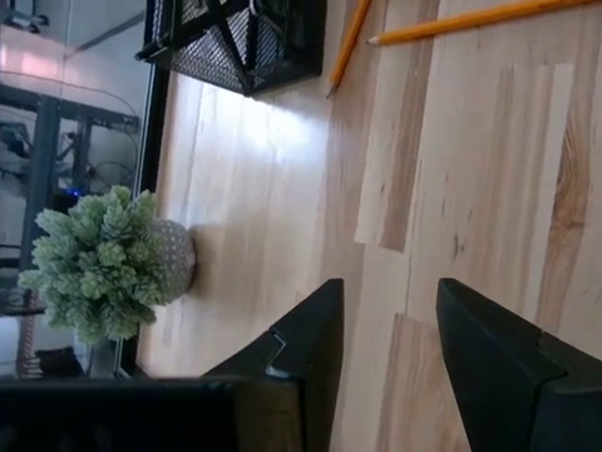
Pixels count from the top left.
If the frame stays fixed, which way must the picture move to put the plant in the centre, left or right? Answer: right
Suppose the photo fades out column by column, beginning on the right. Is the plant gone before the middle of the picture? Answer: no
